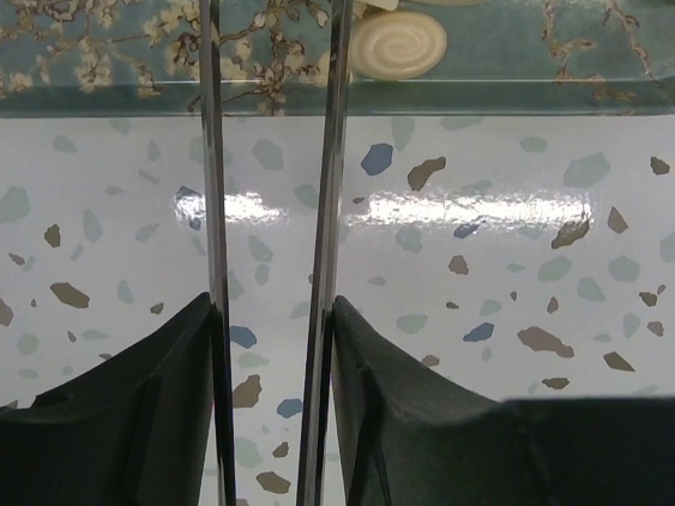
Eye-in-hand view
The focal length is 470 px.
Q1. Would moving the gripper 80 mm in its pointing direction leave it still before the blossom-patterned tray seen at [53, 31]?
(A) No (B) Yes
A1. (B)

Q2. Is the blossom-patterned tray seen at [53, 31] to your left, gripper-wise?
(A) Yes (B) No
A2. (A)

